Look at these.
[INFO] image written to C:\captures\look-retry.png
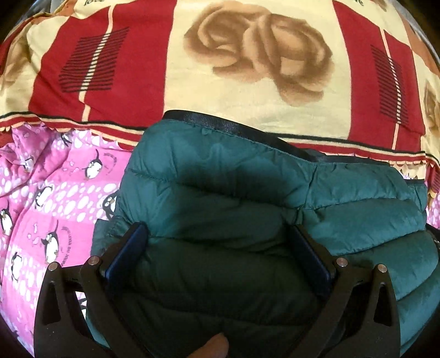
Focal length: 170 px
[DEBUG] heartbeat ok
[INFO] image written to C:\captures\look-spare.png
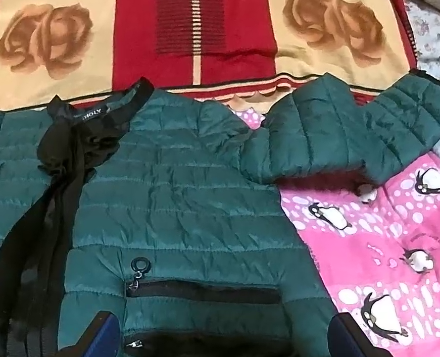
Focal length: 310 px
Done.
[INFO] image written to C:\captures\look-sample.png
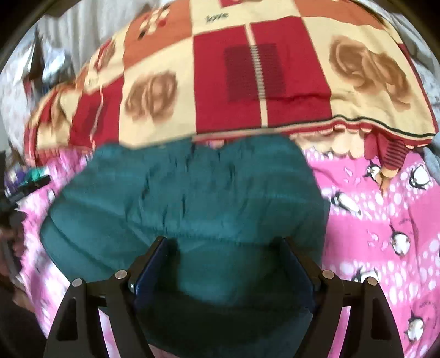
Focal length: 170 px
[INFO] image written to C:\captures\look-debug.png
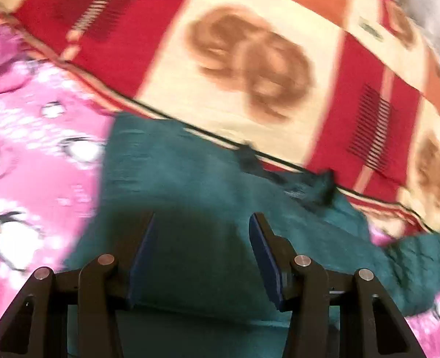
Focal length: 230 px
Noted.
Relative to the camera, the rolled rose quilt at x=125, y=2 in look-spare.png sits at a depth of 47.1 centimeters.
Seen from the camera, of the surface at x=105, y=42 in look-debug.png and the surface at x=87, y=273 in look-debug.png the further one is the surface at x=105, y=42 in look-debug.png.
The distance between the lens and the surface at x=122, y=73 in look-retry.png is 18.1 centimeters.
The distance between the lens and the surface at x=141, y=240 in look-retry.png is 9.8 centimeters.
